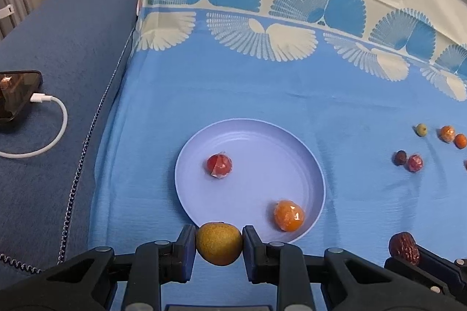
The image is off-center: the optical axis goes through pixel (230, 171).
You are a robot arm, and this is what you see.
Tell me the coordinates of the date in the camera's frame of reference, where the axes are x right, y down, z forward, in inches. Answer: 5.2, 2.3, 6.1
